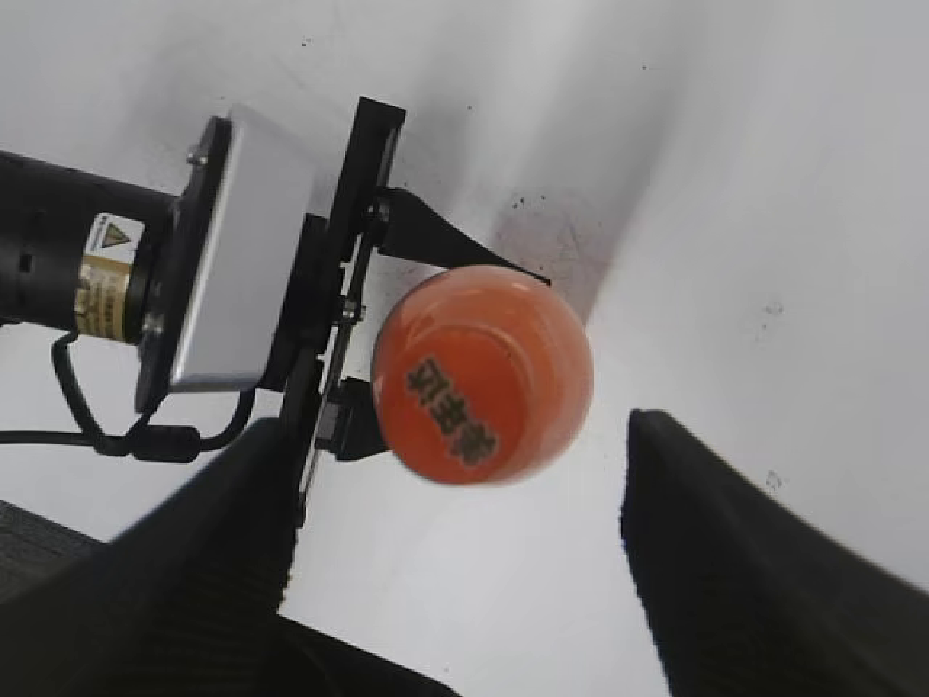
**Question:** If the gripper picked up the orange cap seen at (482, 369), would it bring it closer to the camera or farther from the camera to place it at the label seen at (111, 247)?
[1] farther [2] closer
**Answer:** 1

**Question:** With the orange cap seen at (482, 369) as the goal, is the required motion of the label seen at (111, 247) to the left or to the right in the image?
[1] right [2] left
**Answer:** 1

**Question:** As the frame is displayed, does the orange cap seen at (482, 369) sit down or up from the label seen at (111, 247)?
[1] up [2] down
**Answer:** 2

